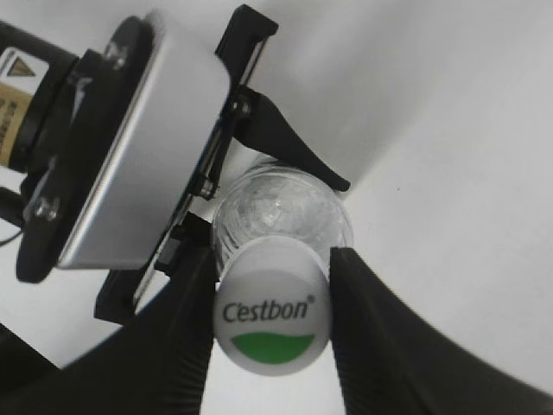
Please work out how wide the white cap near (273, 313) is. Use centimeters.
I'd put it at 2.9 centimetres.
How far away does the bottle near (257, 291) sit from the point where this was shot? Use centimeters.
It's about 10.3 centimetres away.
